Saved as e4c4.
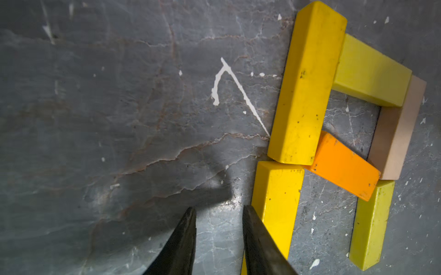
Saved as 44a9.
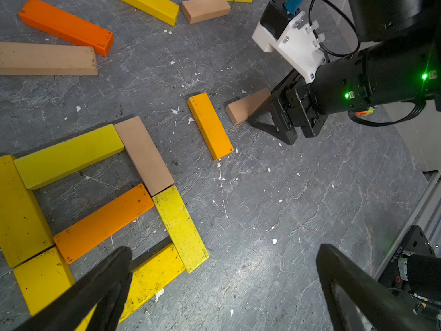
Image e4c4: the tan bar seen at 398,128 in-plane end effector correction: Right by 0.157 m and up by 0.029 m.
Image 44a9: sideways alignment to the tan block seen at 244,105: Right by 0.032 m.
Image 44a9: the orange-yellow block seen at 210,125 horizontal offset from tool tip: Left by 0.019 m.
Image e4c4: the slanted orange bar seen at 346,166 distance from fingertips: 0.104 m.
